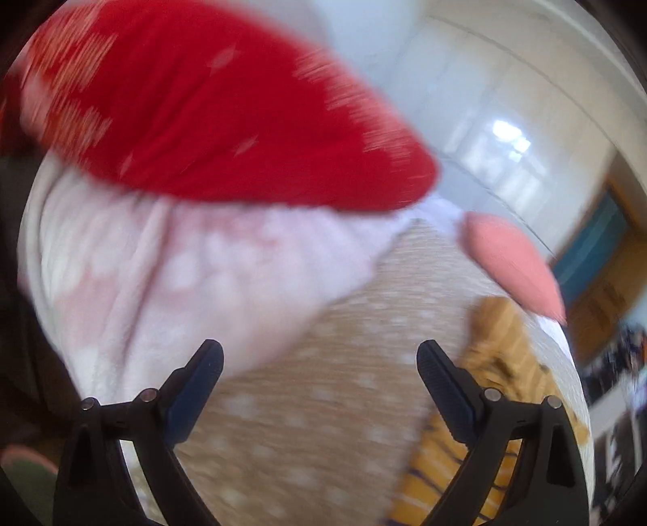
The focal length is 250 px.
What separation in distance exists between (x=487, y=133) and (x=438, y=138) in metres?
0.453

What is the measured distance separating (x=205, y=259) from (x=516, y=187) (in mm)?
2257

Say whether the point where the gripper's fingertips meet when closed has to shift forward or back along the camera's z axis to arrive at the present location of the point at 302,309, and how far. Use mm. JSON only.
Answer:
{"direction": "forward", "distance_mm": 92}

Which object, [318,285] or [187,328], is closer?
[187,328]

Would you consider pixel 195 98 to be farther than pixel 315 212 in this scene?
No

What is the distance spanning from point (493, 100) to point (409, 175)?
1.962m

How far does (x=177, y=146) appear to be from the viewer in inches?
7.55

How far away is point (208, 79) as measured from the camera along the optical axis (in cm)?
15.1

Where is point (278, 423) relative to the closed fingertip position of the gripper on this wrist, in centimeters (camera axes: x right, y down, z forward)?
(-2.5, 5.9, 0.0)

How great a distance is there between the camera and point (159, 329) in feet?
0.453

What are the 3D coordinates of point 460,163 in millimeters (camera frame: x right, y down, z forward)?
(1176, -896, 1700)

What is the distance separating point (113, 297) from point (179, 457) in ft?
0.385

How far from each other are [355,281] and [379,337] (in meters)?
0.079

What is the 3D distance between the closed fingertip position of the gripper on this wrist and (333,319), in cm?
9.3

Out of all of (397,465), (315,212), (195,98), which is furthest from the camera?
(315,212)

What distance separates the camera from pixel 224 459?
3.95 inches

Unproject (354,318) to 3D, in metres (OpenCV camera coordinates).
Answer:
(0.033, 0.046, 0.235)

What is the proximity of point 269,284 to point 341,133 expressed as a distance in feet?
0.640

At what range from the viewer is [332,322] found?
0.219m

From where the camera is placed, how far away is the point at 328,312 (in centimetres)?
22.6

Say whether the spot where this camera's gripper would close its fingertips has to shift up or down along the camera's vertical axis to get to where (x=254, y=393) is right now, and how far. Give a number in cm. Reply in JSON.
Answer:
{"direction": "down", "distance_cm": 4.3}

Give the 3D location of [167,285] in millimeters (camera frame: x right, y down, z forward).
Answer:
(-119, 11, 167)

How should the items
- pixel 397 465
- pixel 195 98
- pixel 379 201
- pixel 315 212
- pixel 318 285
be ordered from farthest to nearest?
pixel 379 201, pixel 315 212, pixel 318 285, pixel 195 98, pixel 397 465

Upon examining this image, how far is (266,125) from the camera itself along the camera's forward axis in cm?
21.6

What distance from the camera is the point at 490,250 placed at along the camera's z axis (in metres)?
0.517

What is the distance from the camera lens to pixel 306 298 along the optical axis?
23.5cm

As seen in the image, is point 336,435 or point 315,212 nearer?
point 336,435
